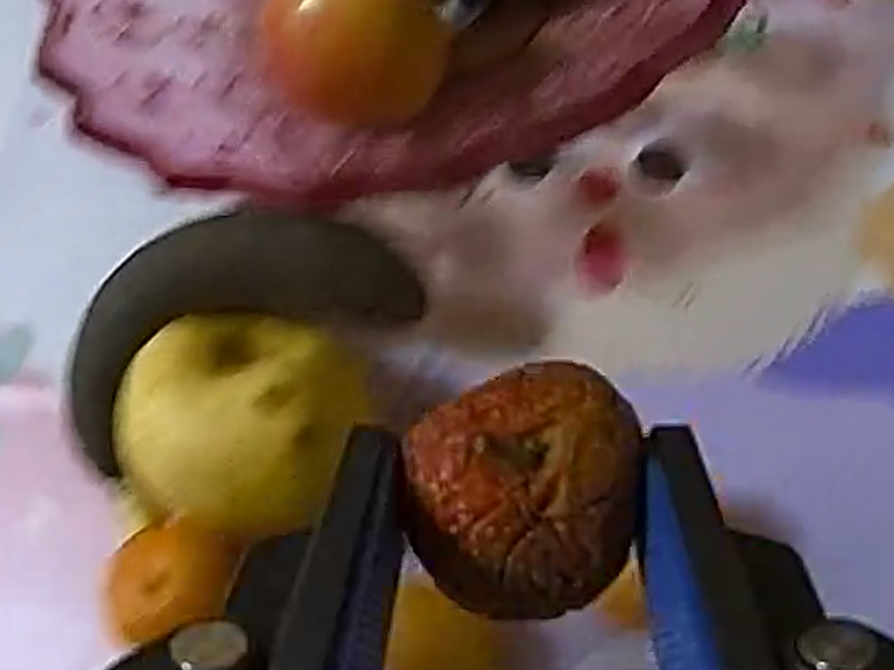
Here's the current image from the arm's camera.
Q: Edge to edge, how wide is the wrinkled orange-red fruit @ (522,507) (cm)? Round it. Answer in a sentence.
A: The wrinkled orange-red fruit @ (522,507) has a width of 3 cm.
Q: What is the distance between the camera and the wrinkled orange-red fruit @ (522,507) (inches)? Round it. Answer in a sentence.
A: The distance between the lens and the wrinkled orange-red fruit @ (522,507) is 4 in.
